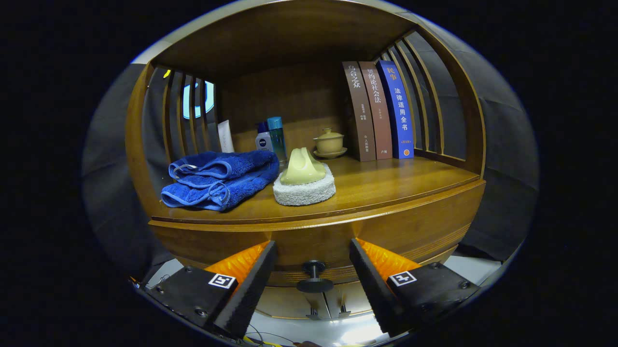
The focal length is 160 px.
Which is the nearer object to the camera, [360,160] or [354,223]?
[354,223]

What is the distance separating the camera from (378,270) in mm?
81

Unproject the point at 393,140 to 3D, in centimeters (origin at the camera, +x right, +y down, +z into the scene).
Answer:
(17.6, -9.7, 30.0)

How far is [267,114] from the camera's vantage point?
43.4 cm

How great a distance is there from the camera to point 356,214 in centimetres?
13.9

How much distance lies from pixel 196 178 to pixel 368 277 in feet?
0.836

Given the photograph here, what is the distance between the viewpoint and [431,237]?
0.437ft

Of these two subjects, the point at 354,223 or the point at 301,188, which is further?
the point at 301,188

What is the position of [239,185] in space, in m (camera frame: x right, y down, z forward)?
(-0.097, 0.009, 0.194)

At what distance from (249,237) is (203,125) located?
39.1 cm

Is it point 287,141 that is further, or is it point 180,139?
point 287,141

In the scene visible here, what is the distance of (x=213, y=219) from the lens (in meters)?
0.151

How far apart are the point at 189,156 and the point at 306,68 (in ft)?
1.457

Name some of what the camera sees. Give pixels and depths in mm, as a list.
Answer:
- saucer [331, 155]: 381 mm
- yellowish handle [304, 180]: 174 mm
- folded blue towel [219, 180]: 191 mm
- countertop [386, 185]: 182 mm
- white tube [225, 136]: 377 mm

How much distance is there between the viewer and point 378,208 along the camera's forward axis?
14.1cm

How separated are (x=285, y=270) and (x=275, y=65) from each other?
23.03 inches

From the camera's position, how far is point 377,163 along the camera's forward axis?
0.951ft

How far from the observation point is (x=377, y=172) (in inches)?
9.28
